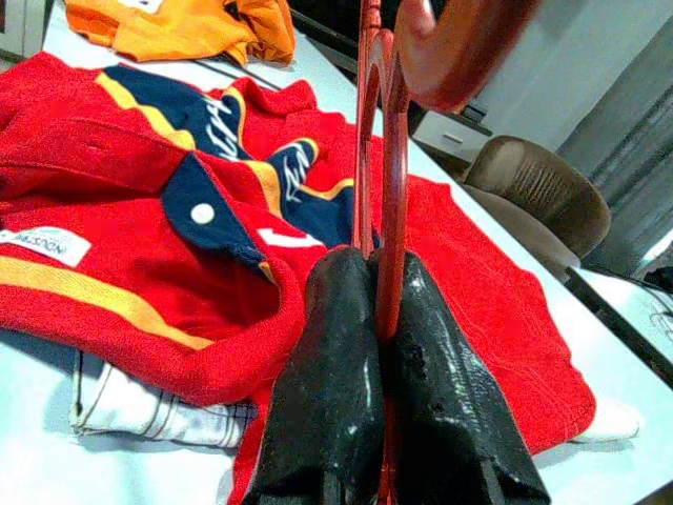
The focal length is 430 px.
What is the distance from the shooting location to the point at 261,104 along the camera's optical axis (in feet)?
1.902

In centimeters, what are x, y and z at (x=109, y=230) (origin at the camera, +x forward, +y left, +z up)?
(25.9, 13.7, 1.2)

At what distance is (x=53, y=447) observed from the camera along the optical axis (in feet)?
0.611

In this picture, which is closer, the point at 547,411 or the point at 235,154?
the point at 547,411

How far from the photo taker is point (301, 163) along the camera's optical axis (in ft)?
1.282

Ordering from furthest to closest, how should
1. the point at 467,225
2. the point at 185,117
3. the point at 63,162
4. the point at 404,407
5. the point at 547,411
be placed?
the point at 467,225 → the point at 185,117 → the point at 547,411 → the point at 63,162 → the point at 404,407

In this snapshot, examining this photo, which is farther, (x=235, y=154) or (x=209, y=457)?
(x=235, y=154)

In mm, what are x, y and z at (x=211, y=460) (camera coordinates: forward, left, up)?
(210, 61, -103)

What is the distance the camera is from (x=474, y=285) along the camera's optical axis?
459mm

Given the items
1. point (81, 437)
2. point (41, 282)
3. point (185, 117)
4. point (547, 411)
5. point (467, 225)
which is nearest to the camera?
point (81, 437)

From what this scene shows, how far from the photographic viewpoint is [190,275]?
0.249 meters

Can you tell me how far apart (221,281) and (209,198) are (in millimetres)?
59

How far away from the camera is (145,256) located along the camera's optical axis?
248 millimetres

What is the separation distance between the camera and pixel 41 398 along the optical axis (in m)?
0.199

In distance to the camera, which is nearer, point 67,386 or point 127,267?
point 67,386

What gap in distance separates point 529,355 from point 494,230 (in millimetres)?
370

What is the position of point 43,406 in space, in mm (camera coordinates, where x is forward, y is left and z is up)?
(197, 135, -72)

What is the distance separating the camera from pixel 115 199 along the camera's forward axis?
0.929 feet

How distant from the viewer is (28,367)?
207 millimetres

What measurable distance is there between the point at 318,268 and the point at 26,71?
0.427 metres

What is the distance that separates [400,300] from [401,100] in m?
0.032

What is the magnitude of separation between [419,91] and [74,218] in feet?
0.875

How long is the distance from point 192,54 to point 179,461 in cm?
65.7
